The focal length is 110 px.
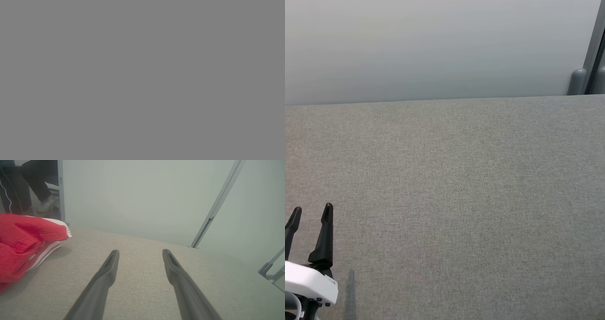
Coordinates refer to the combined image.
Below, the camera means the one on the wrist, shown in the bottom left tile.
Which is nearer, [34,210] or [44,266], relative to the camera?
[44,266]

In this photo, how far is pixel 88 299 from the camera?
0.063 meters

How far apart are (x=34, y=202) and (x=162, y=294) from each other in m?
2.029

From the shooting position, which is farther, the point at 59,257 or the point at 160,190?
the point at 160,190

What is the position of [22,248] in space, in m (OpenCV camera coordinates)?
(-0.209, 0.005, 0.180)

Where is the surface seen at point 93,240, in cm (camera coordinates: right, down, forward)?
(-16.9, -1.9, 37.8)

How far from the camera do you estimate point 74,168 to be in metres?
0.584

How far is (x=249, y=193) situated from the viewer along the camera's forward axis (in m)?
0.735

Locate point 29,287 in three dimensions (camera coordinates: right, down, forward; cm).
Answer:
(-21.5, 8.0, 19.6)

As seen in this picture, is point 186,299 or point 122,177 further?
point 122,177

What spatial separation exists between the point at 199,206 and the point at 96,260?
0.769m

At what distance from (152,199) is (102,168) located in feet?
1.106

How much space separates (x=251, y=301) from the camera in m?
0.328

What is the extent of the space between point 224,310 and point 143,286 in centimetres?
21.2

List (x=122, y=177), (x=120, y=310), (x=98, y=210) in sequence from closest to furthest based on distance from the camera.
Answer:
(x=120, y=310)
(x=122, y=177)
(x=98, y=210)

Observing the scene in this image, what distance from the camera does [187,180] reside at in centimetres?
66.6

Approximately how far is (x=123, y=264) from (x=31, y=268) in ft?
0.656

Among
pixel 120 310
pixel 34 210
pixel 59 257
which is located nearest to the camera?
pixel 120 310

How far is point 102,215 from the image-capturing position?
2.400ft

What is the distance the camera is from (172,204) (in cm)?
73.3

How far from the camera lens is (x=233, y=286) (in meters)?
0.363

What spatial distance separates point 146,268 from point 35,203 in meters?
1.940

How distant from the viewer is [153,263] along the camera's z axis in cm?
34.6
